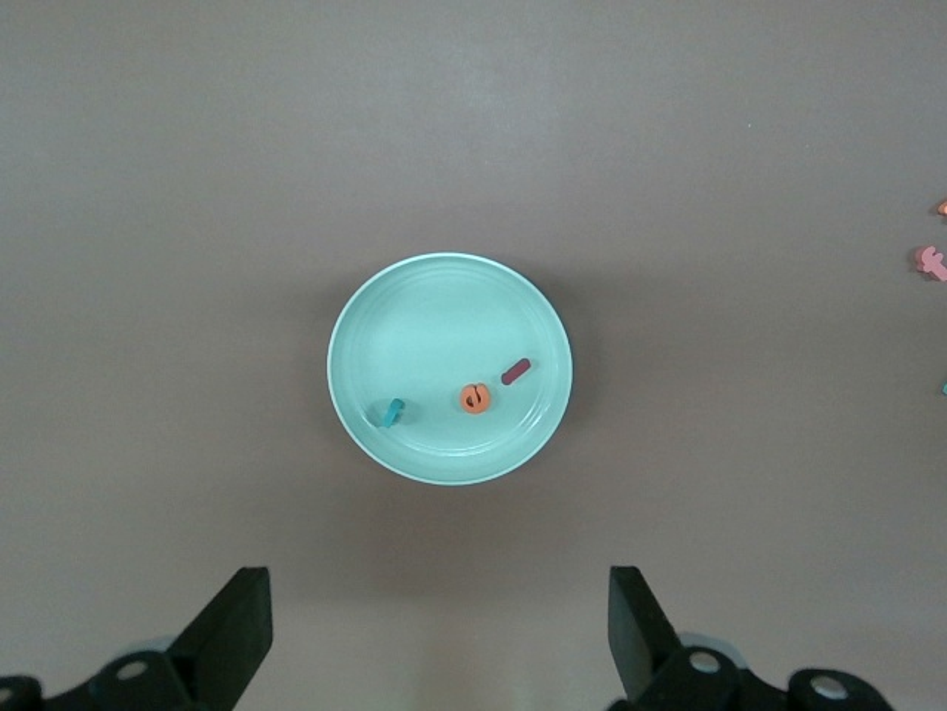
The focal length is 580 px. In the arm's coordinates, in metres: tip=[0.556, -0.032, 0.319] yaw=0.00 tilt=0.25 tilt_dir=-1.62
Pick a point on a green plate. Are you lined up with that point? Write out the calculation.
Green plate: at (438, 325)
Going straight down, the gripper lands at: (469, 308)
Gap right in the image ≈ -0.025 m
Gap up in the image ≈ -0.014 m
Image right, in the arm's axes = (cos(yaw), sin(yaw)) = (cos(0.00), sin(0.00)) = (1.000, 0.000)
Image up, in the arm's axes = (-sin(yaw), cos(yaw)) = (0.000, 1.000)
Move = gap right × image right + gap up × image up = -0.025 × (1.000, 0.000) + (-0.014) × (0.000, 1.000) = (-0.025, -0.014) m
New position = tip + move = (0.556, -0.032) + (-0.025, -0.014) = (0.531, -0.046) m
Distance to move = √((-0.025)² + (-0.014)²) = 0.029 m
Lined up (within 0.02 m)? 0.029 ≥ 0.02, so no
